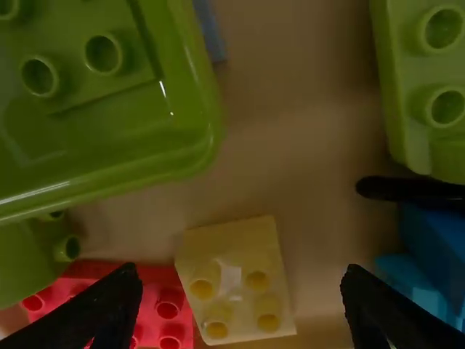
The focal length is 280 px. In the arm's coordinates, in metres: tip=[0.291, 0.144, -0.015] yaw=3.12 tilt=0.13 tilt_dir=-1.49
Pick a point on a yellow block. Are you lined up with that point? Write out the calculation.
Yellow block: at (240, 281)
Where the gripper would land: (240, 280)
Offset right in the picture ≈ 0.000 m
Offset up in the picture ≈ 0.003 m
Picture right, in the arm's axes = (cos(yaw), sin(yaw)) = (cos(3.12), sin(3.12)) = (-1.000, 0.022)
Picture up, in the arm's axes = (-sin(yaw), cos(yaw)) = (-0.022, -1.000)
Move = offset right × picture right + offset up × picture up = 0.000 × (-1.000, 0.022) + 0.003 × (-0.022, -1.000) = (0.000, -0.003) m
Target = tip + move = (0.291, 0.144) + (0.000, -0.003) = (0.291, 0.141) m
Length of the move = √(0.000² + (-0.003)²) = 0.003 m
Lined up (within 0.02 m)? 0.003 < 0.02, so yes
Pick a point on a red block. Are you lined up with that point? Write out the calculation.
Red block: at (156, 298)
Where the gripper would land: (240, 280)
Offset right in the picture ≈ -0.030 m
Offset up in the picture ≈ -0.010 m
Picture right, in the arm's axes = (cos(yaw), sin(yaw)) = (cos(3.12), sin(3.12)) = (-1.000, 0.022)
Picture up, in the arm's axes = (-sin(yaw), cos(yaw)) = (-0.022, -1.000)
Move = offset right × picture right + offset up × picture up = -0.030 × (-1.000, 0.022) + (-0.010) × (-0.022, -1.000) = (0.030, 0.009) m
Target = tip + move = (0.291, 0.144) + (0.030, 0.009) = (0.321, 0.153) m
Length of the move = √(0.030² + 0.009²) = 0.031 m
Lined up (within 0.02 m)? 0.031 ≥ 0.02, so no
